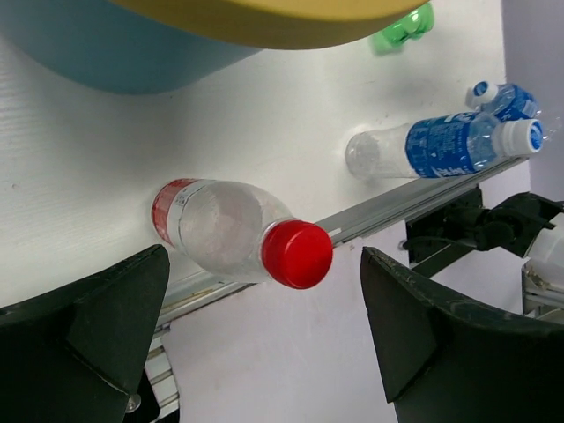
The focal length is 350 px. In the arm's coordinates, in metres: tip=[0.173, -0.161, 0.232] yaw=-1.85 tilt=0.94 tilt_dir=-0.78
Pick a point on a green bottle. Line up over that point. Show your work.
Green bottle: pixel (418, 22)
Where the gripper would land: (202, 232)
Error right in the image ≈ 0.310 m
Error up in the image ≈ 0.226 m
Image right, in the arm's axes = (cos(yaw), sin(yaw)) = (cos(-1.85), sin(-1.85)) = (-0.276, -0.961)
Image up, in the arm's axes = (-sin(yaw), cos(yaw)) = (0.961, -0.276)
Move = error right × image right + error up × image up = 0.310 × (-0.276, -0.961) + 0.226 × (0.961, -0.276) = (0.132, -0.360) m
New position = tip + move = (0.173, -0.161) + (0.132, -0.360) = (0.305, -0.521) m
Length of the move = √(0.132² + (-0.360)²) = 0.383 m
Lined up before the move (within 0.02 m)? 0.383 ≥ 0.02, so no
